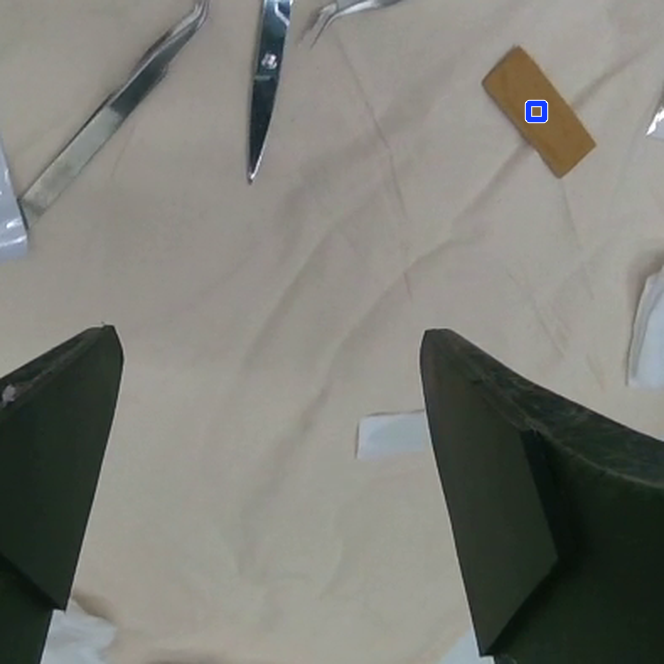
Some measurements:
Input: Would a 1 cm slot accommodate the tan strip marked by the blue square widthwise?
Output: no
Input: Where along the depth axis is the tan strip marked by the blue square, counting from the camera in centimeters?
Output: 27.5
